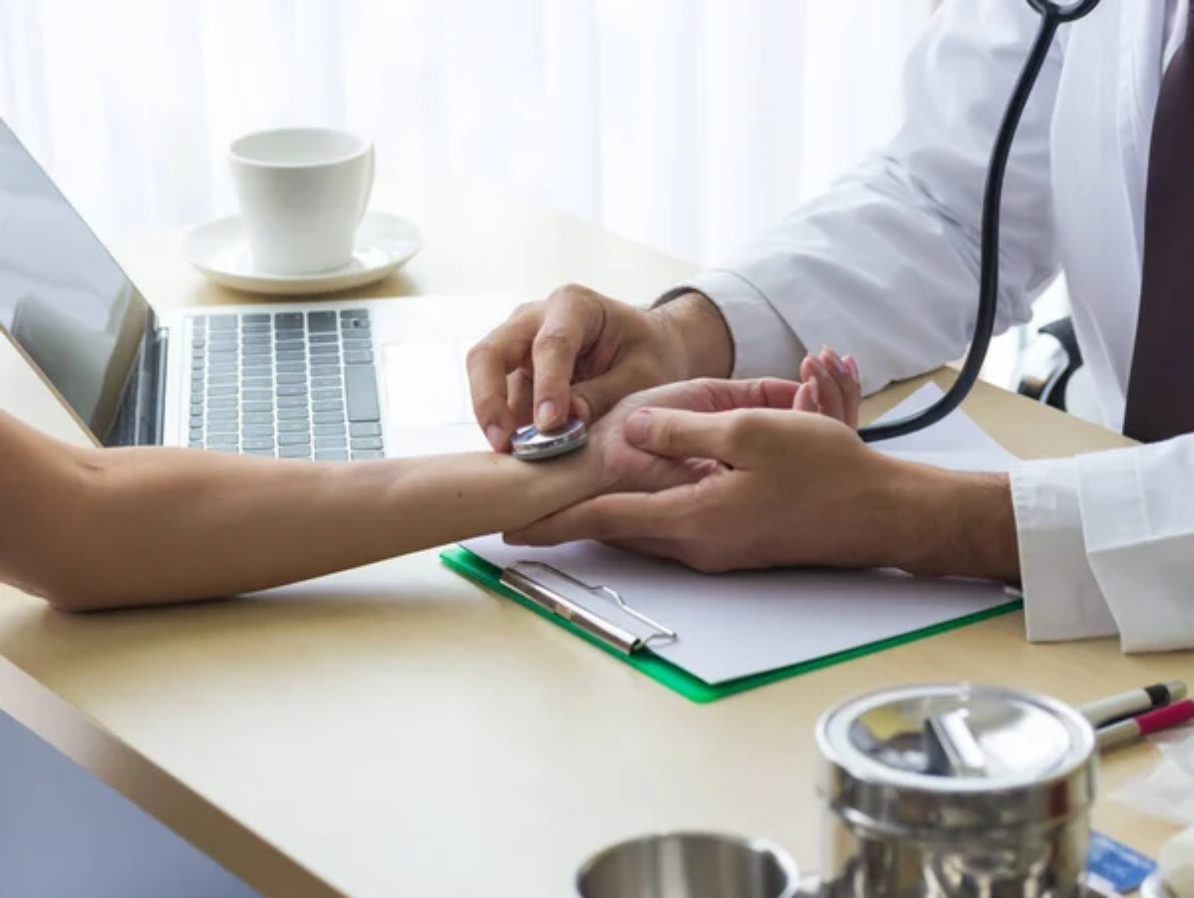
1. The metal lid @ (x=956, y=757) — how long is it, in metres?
0.09 meters
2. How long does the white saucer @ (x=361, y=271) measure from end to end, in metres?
0.15 meters
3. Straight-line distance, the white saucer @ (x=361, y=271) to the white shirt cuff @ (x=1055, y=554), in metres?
0.60 meters
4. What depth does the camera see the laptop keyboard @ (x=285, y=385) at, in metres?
1.57 meters
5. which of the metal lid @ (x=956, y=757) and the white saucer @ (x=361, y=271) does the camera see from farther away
The white saucer
